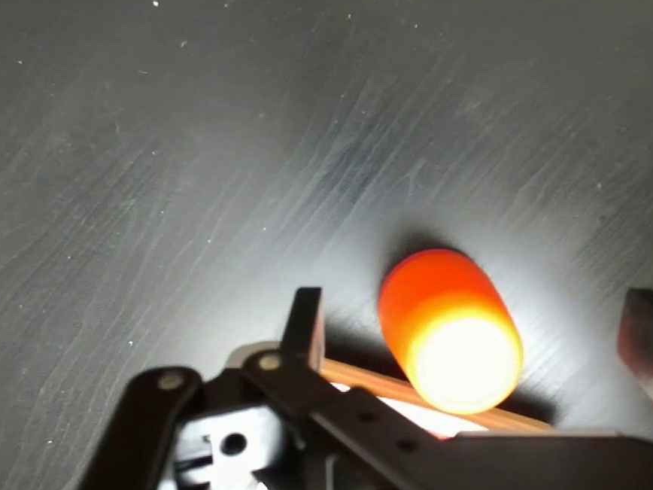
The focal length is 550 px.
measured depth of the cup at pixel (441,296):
0.276 m.
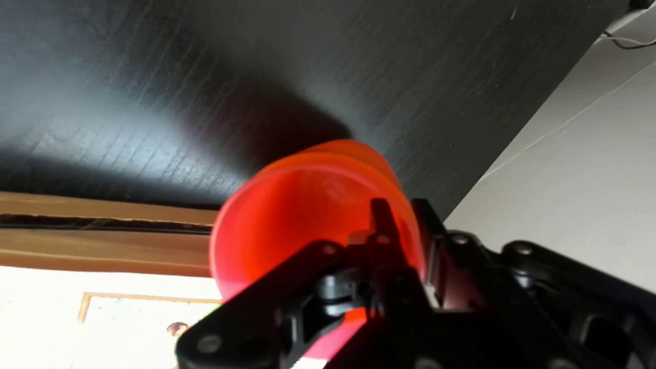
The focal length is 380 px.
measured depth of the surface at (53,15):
0.152 m.
